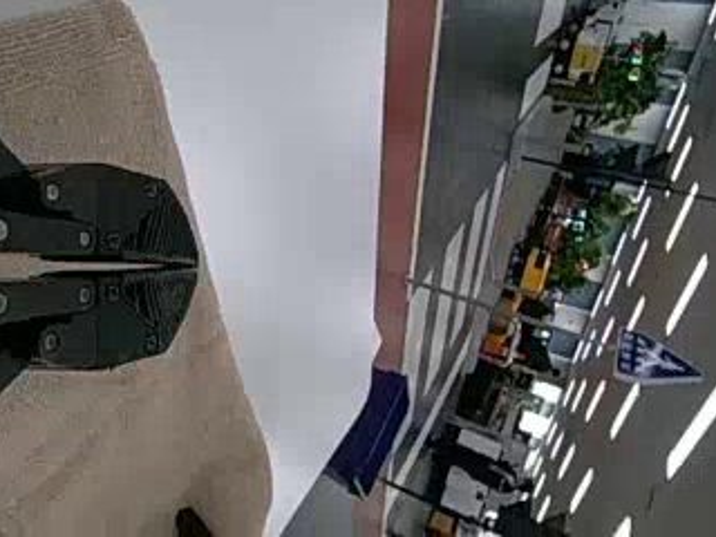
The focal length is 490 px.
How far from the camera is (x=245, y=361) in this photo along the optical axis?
0.440m

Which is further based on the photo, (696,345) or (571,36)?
(571,36)

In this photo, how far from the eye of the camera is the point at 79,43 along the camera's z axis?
0.705 feet

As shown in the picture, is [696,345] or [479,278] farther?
[479,278]

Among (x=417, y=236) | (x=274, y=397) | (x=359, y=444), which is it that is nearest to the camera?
(x=274, y=397)

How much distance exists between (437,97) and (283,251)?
10.430 feet

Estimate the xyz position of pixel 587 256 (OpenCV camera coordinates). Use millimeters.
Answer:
(4591, -247, 9638)

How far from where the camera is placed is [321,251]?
0.510 metres

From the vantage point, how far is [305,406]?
0.594 meters

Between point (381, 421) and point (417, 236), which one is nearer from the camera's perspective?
point (381, 421)

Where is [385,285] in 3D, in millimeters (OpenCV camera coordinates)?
(204, 122, 3526)

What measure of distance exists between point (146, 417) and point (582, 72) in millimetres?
9060

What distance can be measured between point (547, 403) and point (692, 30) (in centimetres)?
753.1

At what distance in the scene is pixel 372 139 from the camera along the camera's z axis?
546mm

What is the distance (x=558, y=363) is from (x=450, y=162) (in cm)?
665.2

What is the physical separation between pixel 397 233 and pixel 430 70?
3.599 ft

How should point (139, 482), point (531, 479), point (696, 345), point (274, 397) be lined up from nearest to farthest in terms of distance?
point (139, 482) < point (274, 397) < point (696, 345) < point (531, 479)

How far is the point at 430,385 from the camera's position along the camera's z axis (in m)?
6.120

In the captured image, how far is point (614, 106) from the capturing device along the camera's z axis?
812.9 cm

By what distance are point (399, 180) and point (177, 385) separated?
2.936 metres

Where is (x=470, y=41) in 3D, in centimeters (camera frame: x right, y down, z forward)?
(85.9, -172.6, 365.2)

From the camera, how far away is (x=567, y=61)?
774.4 cm

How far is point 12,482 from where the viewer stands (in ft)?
0.796
